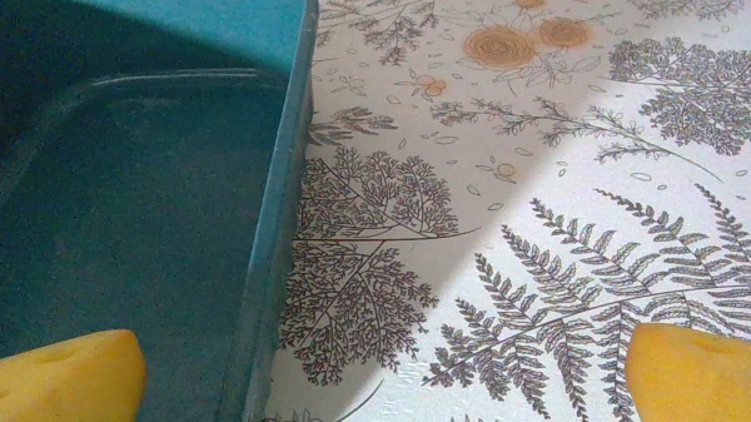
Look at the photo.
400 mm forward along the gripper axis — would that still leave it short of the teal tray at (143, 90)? no
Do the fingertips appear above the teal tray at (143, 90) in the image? no
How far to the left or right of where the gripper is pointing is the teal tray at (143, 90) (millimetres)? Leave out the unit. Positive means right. -126
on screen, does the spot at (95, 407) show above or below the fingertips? below
